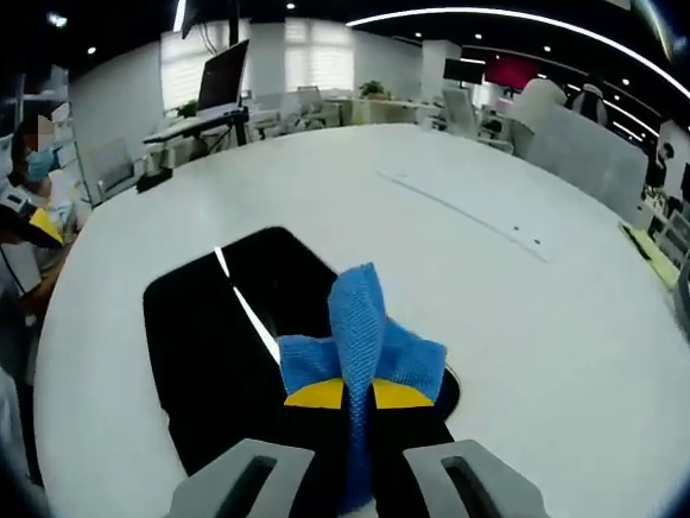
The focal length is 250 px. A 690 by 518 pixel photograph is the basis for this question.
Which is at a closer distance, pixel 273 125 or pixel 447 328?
pixel 447 328

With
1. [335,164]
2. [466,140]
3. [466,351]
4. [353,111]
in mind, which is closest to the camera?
[466,351]

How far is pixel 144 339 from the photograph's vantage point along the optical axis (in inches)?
5.66

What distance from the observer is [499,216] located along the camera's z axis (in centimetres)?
29.0

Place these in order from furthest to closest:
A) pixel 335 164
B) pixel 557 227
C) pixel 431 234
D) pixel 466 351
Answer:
pixel 335 164
pixel 557 227
pixel 431 234
pixel 466 351

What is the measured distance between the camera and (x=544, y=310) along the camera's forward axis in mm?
164

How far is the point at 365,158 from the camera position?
46.3 cm

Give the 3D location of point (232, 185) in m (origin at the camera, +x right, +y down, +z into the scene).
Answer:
(-0.185, -0.122, 0.371)

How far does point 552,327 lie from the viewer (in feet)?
0.491

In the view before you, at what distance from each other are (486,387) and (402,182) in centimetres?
31.2

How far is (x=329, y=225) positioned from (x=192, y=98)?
4.650 metres

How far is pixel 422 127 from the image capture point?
0.846 meters

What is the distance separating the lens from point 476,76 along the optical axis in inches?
95.47

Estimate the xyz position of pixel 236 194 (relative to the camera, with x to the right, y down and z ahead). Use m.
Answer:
(-0.161, -0.098, 0.341)

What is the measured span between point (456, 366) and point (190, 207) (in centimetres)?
38.1

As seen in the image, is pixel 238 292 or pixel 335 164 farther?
pixel 335 164

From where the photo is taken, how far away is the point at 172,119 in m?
1.845

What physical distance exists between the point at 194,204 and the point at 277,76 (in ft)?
15.620

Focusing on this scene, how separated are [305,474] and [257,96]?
493.9cm

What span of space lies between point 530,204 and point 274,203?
408 mm

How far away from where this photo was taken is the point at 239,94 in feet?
1.845

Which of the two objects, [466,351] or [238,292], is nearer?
[466,351]

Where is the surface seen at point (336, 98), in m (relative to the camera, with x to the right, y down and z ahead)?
(-0.161, -3.009, 3.983)
